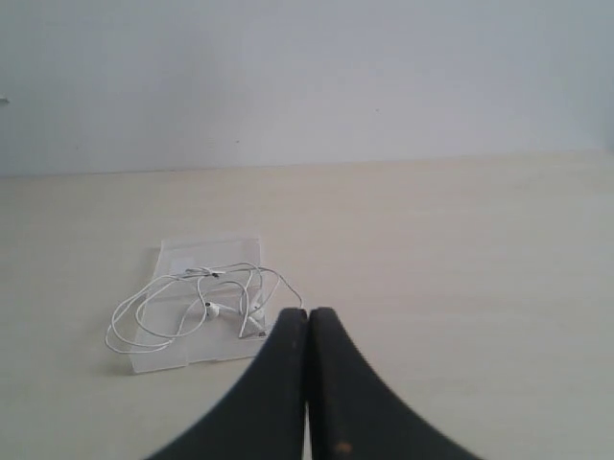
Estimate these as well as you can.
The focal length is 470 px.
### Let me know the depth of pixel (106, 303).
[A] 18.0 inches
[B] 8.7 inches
[A]

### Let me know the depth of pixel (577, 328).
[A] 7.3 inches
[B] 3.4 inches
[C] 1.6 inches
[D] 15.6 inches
[D]

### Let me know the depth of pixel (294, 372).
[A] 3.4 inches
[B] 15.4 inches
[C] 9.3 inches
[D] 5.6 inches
[A]

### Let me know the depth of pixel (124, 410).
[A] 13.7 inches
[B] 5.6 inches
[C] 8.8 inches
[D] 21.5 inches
[A]

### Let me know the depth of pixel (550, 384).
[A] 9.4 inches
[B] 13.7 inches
[B]

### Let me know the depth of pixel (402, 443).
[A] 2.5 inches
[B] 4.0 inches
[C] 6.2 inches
[A]

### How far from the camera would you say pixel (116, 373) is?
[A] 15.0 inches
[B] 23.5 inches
[A]

